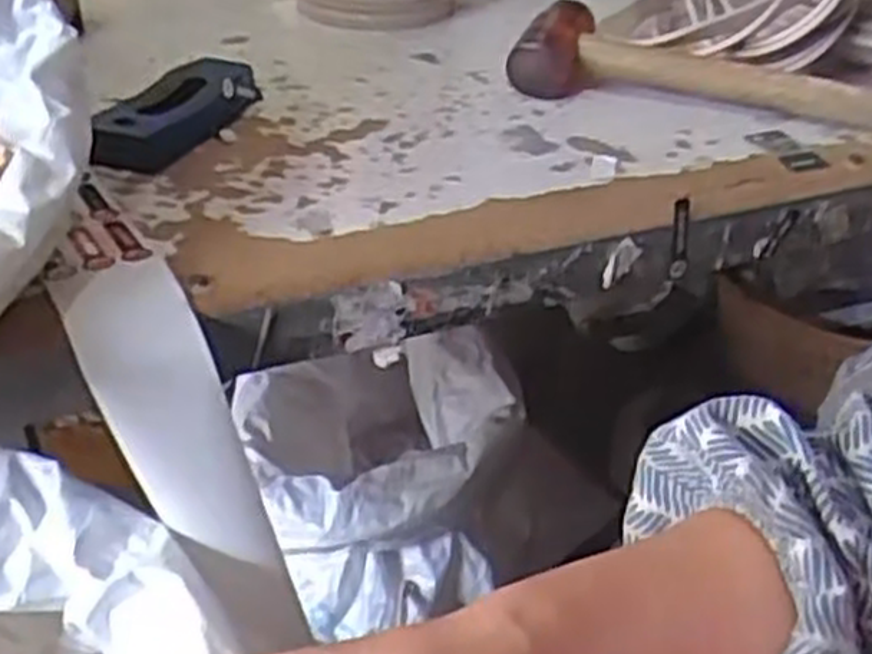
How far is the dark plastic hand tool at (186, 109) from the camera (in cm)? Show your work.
Edges: (91, 164), (252, 70)
Physical span across the line of sight ≈ 12.0 cm
Span in pixels = √((252 - 91)² + (164 - 70)²) = 186 px
Focal length ≈ 1080 px
Depth = focal length · physical span / span in pixels = 1080 · 12.0 / 186 = 69.7 cm
